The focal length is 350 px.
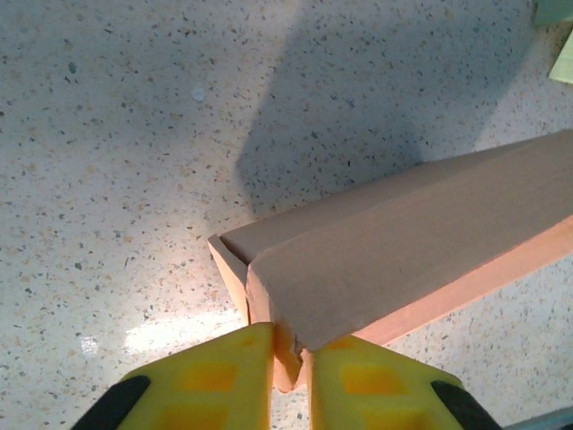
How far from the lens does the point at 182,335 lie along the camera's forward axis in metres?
0.216

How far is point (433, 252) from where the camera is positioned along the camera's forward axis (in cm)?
9.6

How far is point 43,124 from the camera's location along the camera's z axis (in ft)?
0.590

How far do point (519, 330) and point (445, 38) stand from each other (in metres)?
0.238

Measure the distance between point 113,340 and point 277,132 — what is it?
0.156 m

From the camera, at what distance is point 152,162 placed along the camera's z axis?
19.7 cm

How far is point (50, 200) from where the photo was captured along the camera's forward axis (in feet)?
0.610

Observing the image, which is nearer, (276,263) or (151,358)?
(276,263)

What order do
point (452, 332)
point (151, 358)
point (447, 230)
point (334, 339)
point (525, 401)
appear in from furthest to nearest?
point (525, 401)
point (452, 332)
point (151, 358)
point (447, 230)
point (334, 339)

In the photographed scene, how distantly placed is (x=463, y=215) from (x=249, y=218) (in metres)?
0.134

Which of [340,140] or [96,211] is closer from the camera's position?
[96,211]

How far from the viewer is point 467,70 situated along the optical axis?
24.1cm

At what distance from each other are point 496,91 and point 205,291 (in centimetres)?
24.3

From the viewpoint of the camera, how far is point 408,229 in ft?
0.337

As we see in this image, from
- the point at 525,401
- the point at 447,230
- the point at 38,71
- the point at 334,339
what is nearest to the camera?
the point at 334,339

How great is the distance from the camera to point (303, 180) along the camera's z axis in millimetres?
221

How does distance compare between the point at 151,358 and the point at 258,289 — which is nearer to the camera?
the point at 258,289

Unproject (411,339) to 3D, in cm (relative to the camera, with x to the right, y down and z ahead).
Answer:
(9.3, 9.3, 26.3)

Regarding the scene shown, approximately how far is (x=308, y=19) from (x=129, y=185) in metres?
0.142

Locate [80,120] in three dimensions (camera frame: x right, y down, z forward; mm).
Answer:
(-109, -50, 184)

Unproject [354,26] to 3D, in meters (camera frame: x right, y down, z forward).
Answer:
(0.042, -0.116, 0.215)

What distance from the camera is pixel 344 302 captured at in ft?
0.281

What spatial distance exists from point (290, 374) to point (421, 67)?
8.52 inches
